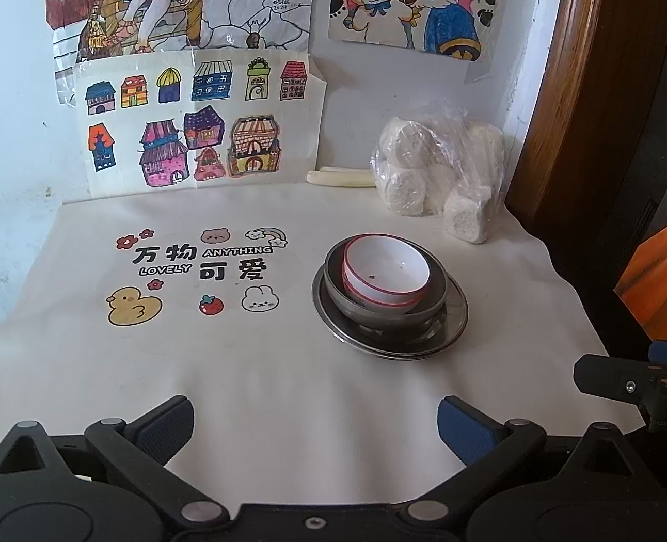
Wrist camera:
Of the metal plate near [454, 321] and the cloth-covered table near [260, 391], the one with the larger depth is the metal plate.
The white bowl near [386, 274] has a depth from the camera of 38.1 cm.
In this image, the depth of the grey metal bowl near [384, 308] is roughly 35.6 cm.
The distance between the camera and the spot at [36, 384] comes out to 29.7 cm.
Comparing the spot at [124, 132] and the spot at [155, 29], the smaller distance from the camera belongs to the spot at [155, 29].
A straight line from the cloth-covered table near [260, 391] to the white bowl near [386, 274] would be 16.5 cm long.
